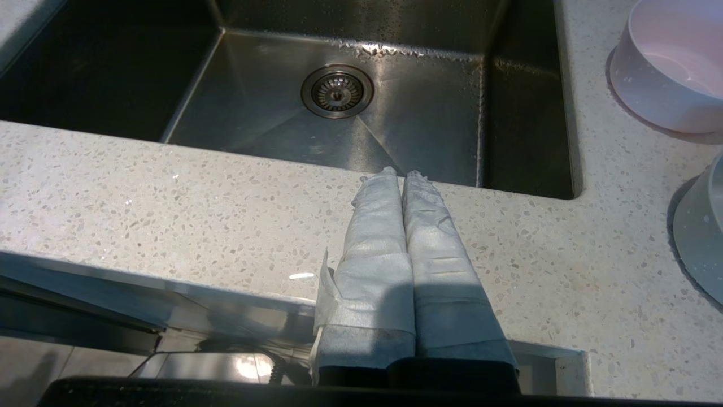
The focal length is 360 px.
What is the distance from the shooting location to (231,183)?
0.256 m

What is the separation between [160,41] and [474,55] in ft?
1.645

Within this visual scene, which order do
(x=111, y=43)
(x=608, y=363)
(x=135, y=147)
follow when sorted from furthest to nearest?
(x=111, y=43)
(x=135, y=147)
(x=608, y=363)

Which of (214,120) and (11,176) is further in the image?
(214,120)

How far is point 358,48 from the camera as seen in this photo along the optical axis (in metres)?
0.650

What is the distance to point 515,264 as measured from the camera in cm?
22.3

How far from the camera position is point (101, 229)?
24.1 centimetres

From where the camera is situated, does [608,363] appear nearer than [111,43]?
Yes

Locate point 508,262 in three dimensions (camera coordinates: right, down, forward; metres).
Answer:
(0.089, 0.036, 0.224)

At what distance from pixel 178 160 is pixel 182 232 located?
0.061 metres

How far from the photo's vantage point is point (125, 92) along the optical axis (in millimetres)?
464

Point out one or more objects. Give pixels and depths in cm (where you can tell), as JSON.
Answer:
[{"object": "sink", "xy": [396, 85], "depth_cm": 61.1}, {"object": "grey round dish", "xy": [702, 232]}, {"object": "bowl", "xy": [666, 74]}]

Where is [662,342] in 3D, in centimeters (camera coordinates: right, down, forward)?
(16.6, 7.6, 19.9)

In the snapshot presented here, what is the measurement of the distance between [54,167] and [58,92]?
169 mm

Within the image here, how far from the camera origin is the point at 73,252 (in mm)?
235

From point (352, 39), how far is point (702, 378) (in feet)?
2.078

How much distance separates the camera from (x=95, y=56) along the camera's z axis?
0.417m

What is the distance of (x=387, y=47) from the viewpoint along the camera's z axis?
25.47 inches
